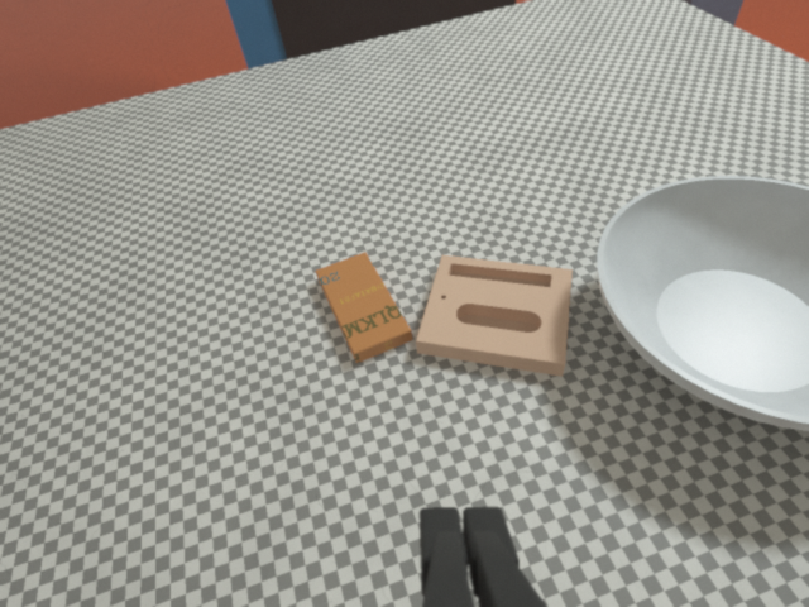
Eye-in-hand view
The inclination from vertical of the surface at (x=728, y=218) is 44 degrees.
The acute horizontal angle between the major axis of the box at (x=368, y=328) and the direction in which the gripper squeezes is 67 degrees.
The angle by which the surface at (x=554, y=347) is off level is 0 degrees.
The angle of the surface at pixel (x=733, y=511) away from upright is 90 degrees.
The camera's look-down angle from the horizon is 49 degrees.
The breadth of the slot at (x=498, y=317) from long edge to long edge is 2 centimetres.
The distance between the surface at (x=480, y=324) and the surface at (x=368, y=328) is 9 centimetres.
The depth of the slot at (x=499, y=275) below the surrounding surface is 1 centimetre.
